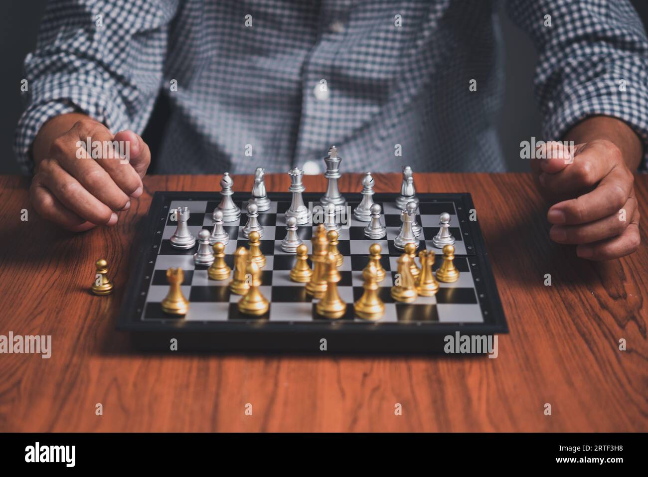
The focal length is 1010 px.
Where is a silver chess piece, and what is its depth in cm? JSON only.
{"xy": [332, 179], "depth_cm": 91.8}
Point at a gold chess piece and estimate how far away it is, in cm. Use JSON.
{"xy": [319, 263], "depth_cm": 76.9}
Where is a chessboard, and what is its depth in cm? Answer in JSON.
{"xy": [292, 299], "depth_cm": 76.1}
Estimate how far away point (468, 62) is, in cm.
117.8
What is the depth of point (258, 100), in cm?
115.1
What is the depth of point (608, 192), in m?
0.817
